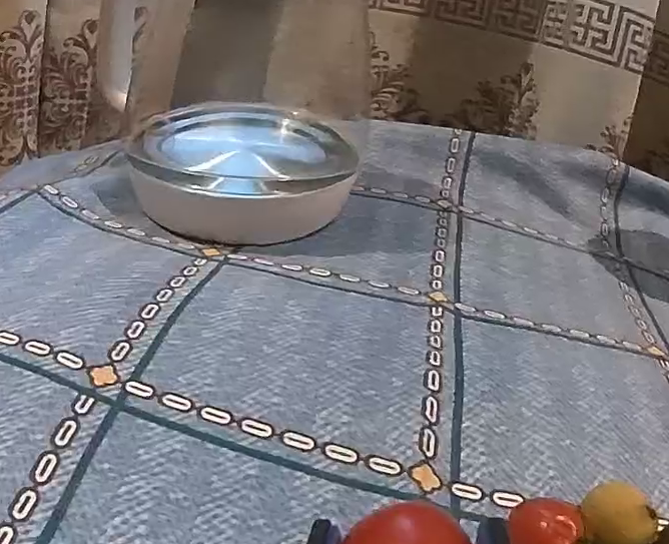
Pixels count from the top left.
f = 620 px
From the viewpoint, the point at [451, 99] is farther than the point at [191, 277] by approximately 0.241 metres.
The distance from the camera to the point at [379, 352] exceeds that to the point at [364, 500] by 0.072 metres.
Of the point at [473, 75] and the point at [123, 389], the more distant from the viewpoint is the point at [473, 75].
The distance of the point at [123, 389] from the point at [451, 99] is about 0.425 metres.
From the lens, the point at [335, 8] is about 0.333 metres away.
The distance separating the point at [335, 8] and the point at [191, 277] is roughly 0.170 metres.
